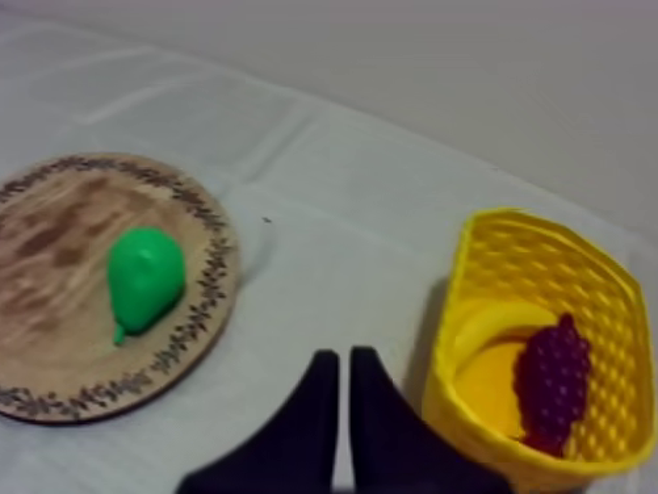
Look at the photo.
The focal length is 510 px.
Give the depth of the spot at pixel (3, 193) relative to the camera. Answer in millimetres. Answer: 451 millimetres.
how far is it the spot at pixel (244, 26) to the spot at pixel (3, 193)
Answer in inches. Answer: 15.3 inches.
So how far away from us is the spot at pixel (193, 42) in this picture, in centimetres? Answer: 68.9 centimetres.
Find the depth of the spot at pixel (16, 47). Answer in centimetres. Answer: 65.7 centimetres.
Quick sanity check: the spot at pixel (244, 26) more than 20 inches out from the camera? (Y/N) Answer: Y.
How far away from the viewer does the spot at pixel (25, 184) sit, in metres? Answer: 0.463 metres.
